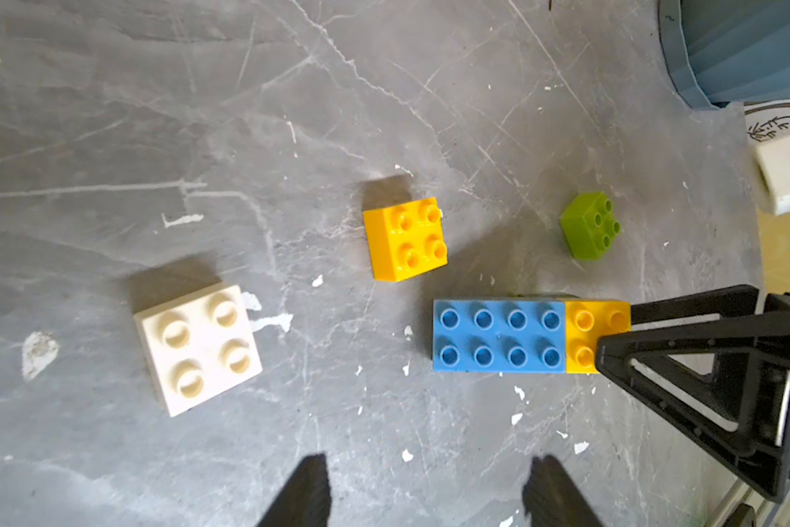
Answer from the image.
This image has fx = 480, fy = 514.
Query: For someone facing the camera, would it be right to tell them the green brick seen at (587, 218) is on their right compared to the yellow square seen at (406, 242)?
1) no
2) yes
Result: 1
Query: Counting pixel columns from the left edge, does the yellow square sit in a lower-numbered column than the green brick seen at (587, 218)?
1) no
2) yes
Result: 2
